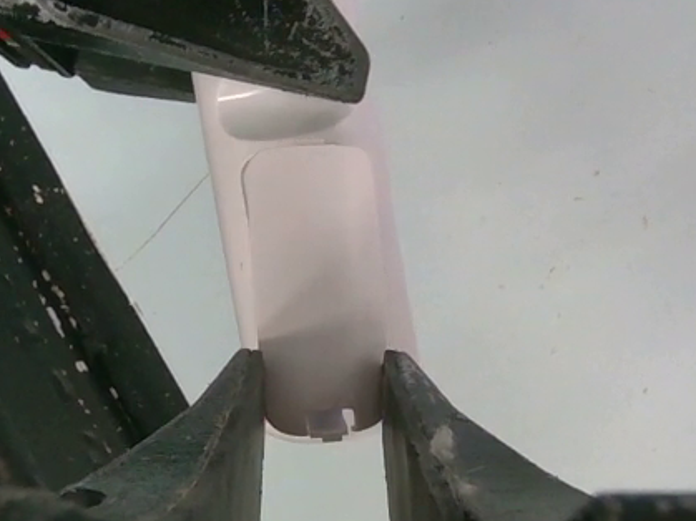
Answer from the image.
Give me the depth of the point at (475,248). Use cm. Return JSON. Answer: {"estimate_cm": 35.8}
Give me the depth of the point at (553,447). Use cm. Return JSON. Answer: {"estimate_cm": 34.2}
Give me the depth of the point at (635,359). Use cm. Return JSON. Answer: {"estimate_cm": 35.6}
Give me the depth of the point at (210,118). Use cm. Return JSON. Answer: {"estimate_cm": 17.9}
